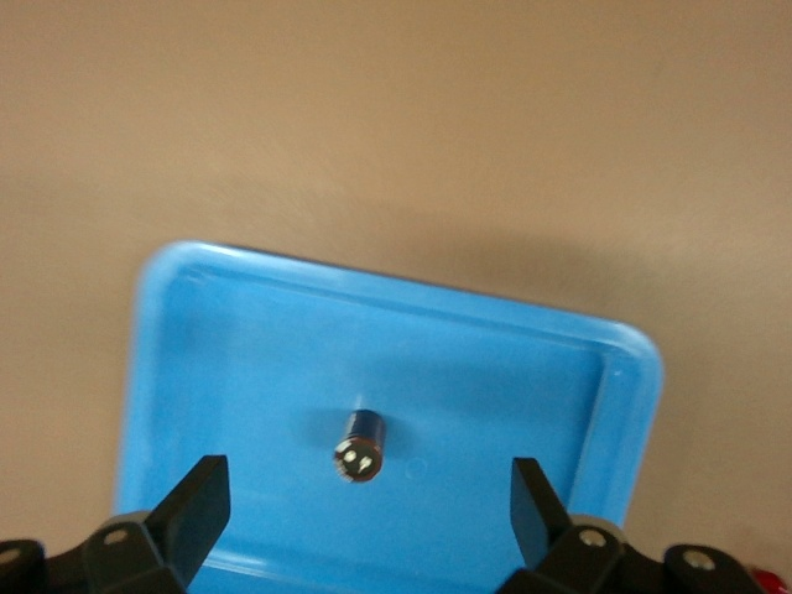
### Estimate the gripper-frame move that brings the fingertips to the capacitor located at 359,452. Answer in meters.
left 0.014 m, down 0.039 m and forward 0.121 m

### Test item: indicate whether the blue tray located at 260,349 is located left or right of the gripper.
left

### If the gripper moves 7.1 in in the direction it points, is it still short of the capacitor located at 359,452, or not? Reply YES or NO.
NO

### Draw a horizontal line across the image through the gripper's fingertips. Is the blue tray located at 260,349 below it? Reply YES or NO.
NO

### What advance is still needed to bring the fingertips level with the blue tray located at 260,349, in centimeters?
16.3 cm

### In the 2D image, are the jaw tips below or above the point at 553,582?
above

